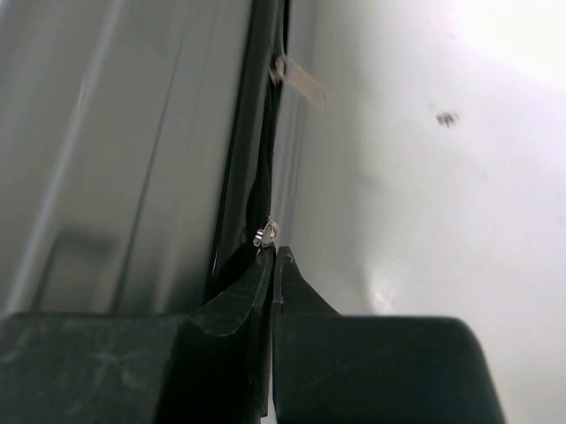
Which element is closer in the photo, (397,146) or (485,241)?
(485,241)

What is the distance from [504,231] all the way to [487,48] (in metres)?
0.15

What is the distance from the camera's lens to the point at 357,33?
0.33 m

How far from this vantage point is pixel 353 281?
243 mm

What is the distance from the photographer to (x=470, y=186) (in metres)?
0.24

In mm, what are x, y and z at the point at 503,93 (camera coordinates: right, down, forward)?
(159, -87, 256)

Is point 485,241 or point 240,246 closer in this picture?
point 240,246

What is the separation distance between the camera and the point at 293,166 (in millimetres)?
285

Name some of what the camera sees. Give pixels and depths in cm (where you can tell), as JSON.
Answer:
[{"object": "shell", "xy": [107, 132]}, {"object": "small metal zipper slider", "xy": [265, 234], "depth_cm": 14.6}, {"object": "pale tag", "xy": [298, 81]}]

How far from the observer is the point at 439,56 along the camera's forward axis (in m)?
0.29

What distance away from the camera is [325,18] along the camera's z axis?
346mm

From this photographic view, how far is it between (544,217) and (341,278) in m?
0.14

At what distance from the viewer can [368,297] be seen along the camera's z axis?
0.24 metres

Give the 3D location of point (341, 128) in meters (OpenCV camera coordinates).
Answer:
(0.043, -0.068, 0.292)

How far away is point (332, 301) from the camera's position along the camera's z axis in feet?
0.80

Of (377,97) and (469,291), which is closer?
(469,291)

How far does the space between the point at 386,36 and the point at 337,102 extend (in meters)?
0.08

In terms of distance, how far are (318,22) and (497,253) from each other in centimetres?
27.1
